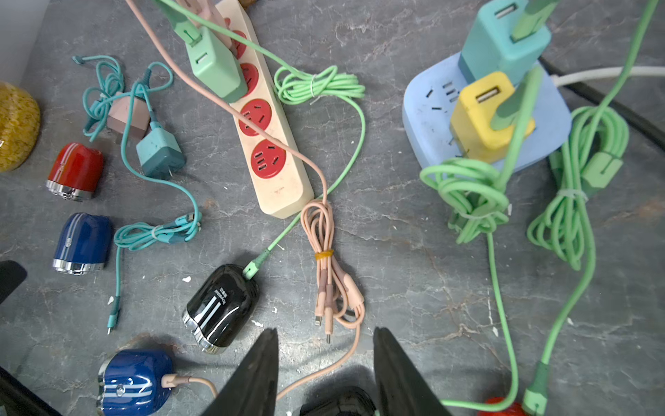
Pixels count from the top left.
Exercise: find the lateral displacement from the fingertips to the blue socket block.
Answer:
Right by 82 mm.
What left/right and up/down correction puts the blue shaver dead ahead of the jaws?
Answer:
Left by 185 mm, then down by 155 mm.
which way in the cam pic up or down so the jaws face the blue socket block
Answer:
Up.
